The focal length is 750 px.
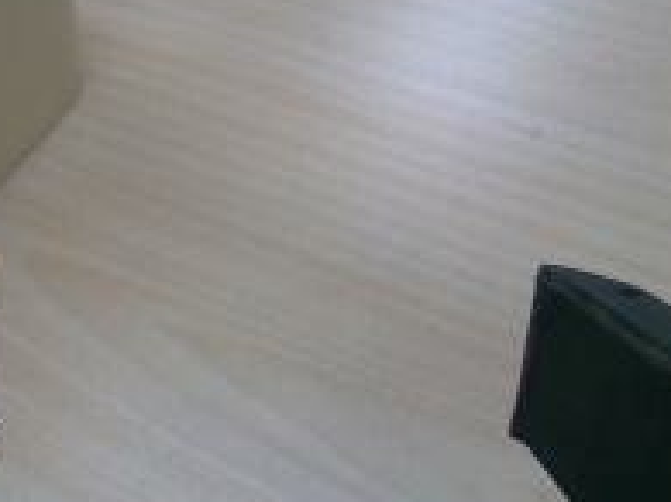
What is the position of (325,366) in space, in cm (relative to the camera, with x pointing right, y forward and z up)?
(-0.3, 19.9, -3.0)

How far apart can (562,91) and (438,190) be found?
6.6cm

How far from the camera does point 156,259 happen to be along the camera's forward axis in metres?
0.211

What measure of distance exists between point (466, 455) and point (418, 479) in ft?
0.045

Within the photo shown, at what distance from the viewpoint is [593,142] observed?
0.259 m

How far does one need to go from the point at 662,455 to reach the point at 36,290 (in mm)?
166

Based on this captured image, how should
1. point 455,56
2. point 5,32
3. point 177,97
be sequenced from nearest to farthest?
1. point 5,32
2. point 177,97
3. point 455,56

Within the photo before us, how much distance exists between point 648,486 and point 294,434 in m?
0.114

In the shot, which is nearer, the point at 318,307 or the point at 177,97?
the point at 318,307

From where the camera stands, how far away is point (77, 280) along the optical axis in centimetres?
20.3

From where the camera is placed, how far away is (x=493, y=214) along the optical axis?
236mm

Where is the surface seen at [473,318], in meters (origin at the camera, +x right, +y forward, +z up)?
(0.036, 0.213, -0.018)

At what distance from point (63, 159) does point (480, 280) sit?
5.16 inches

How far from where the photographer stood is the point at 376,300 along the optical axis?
213 mm

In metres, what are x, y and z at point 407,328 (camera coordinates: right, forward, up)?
(0.018, 0.209, -0.021)

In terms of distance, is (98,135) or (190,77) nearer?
(98,135)

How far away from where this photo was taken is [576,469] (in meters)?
0.091

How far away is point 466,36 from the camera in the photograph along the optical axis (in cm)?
28.5

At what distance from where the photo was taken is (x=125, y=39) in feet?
0.873

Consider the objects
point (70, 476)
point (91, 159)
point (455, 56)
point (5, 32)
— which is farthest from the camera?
point (455, 56)

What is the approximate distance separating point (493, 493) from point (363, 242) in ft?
0.251

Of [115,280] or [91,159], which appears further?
[91,159]

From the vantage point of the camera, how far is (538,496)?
18.7 cm
